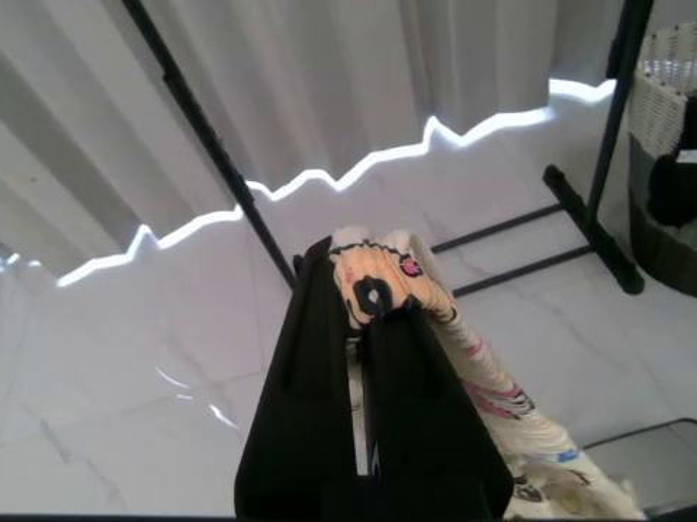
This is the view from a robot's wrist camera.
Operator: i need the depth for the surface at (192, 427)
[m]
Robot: I'd estimate 1.121m.
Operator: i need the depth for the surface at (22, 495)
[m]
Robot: I'd estimate 1.089m.
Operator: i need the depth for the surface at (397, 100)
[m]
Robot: I'd estimate 1.300m.
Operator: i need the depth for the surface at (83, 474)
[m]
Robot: I'd estimate 1.094m.
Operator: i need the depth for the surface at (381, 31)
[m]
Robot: I'd estimate 1.154m.
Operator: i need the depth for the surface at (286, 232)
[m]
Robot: I'd estimate 1.404m.
